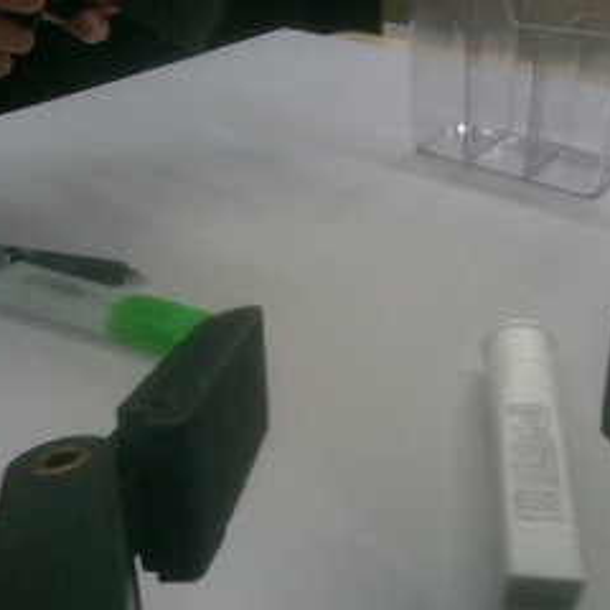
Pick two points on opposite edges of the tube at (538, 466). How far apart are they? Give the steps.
Actual size ≈ 2.0 cm
Endpoints: (495, 470), (566, 464)
Size in pixels = sqrt((566 - 495)^2 + (470 - 464)^2) = 71 px
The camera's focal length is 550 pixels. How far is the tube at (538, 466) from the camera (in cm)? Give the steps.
Distance from the camera = focal length * actual size / size in pixels = 550 * 2.0 / 71 = 15.5 cm
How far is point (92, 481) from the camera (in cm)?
6.0
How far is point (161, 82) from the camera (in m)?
0.512
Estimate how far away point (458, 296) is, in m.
0.251
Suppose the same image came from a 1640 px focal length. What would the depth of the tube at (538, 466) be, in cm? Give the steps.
Distance from the camera = focal length * actual size / size in pixels = 1640 * 2.0 / 71 = 46.2 cm
